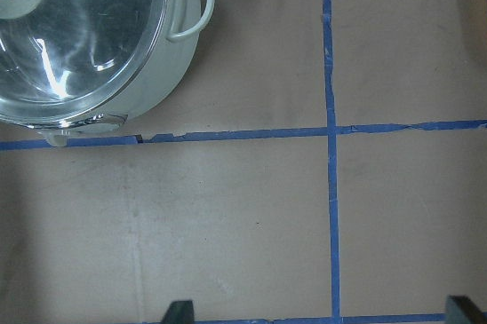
1. Which way should the camera turn, left or right, for the lid to still be visible after whatever is at the centre of the current view has left the frame?
A) left
B) right
A
2. Should a rope on the lid be pulled leftwards to centre it in the frame?
A) yes
B) no
B
